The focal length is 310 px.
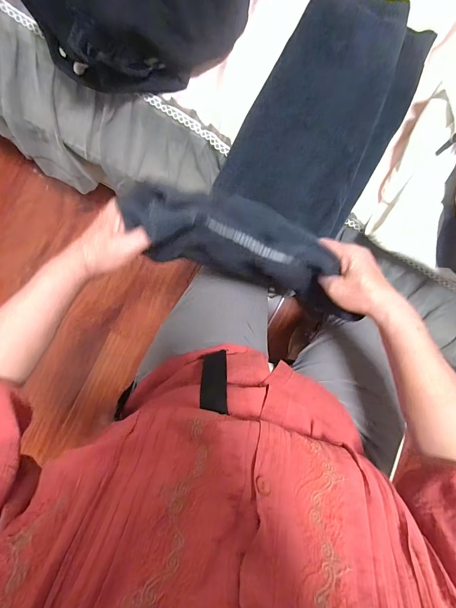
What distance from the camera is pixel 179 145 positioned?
0.591m

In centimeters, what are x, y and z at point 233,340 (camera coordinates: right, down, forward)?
(0.9, 6.0, 48.7)

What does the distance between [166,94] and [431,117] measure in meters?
0.421

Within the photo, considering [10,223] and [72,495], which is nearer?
[72,495]

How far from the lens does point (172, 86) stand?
0.538 metres

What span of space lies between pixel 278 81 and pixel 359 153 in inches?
6.93

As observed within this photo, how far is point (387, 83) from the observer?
1.693ft

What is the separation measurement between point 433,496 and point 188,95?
649mm

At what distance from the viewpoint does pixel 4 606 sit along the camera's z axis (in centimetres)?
14.9

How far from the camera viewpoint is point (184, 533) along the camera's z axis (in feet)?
0.632

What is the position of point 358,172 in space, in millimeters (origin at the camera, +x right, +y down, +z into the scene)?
(217, -217, 530)

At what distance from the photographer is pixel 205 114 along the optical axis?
21.68 inches

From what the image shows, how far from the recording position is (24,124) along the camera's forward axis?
65.0cm

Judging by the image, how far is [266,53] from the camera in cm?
52.9

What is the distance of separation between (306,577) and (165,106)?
0.649 m

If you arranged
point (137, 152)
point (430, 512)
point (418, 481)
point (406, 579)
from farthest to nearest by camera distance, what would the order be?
1. point (137, 152)
2. point (418, 481)
3. point (430, 512)
4. point (406, 579)

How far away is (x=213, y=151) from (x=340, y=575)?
23.37 inches

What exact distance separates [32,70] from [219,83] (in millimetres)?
336

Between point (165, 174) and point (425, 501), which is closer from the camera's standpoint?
point (425, 501)

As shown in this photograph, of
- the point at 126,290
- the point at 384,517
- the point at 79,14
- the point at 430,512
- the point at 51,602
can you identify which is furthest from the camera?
the point at 126,290

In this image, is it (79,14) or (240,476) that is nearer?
(240,476)

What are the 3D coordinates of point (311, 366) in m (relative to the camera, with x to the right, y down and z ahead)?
(0.139, 0.106, 0.511)

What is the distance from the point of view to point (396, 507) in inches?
9.45
